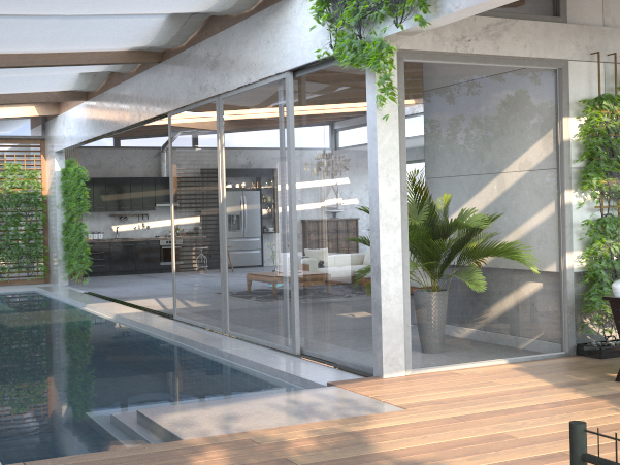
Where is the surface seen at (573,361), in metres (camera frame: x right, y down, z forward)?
(2.27, 1.11, 7.99)

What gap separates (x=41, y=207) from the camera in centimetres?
1917

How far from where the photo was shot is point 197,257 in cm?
1118

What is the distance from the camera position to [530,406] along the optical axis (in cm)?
622

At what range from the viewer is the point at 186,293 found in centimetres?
1160

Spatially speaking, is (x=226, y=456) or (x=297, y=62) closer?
(x=226, y=456)

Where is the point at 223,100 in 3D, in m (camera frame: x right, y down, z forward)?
(-0.98, -1.49, 10.26)

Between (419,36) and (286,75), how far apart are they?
5.57ft

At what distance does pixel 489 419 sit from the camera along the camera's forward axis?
5886 mm

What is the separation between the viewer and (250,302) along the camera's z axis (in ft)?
32.0

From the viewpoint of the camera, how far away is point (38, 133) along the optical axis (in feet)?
63.1

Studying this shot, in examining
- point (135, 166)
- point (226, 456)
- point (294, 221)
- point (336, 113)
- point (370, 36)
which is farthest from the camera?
point (135, 166)

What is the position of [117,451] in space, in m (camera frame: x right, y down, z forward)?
(-1.11, 1.26, 5.27)

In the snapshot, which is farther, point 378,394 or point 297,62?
point 297,62

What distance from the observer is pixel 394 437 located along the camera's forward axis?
17.9 feet

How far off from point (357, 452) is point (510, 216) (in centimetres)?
350

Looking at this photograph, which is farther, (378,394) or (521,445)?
(378,394)

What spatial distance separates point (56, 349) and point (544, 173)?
18.1ft

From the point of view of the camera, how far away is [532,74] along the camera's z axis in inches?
319

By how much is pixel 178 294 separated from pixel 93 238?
33.2 ft

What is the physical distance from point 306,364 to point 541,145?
2860 millimetres

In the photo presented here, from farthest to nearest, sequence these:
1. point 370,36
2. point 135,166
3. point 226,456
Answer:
point 135,166 > point 370,36 > point 226,456

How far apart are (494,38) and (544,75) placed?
0.65m
